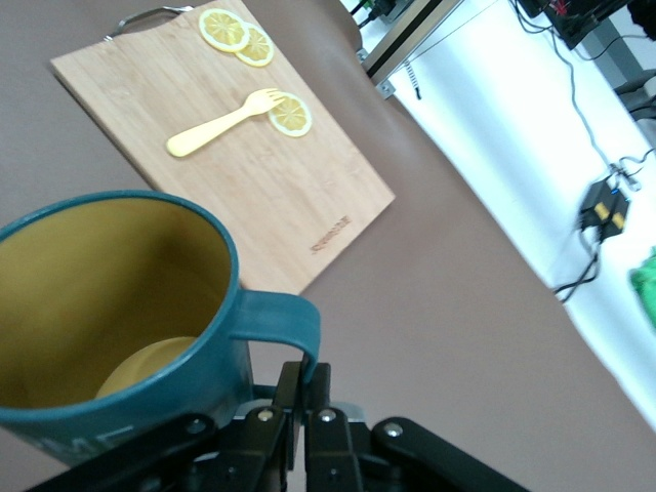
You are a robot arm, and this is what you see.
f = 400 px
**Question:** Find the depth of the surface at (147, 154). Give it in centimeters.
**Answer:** Depth: 39.5 cm.

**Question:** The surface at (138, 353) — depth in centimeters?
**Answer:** It's about 20.7 cm away.

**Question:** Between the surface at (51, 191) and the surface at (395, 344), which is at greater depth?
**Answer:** That would be the surface at (395, 344).

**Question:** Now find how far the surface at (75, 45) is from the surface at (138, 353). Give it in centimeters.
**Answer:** About 36.5 cm.

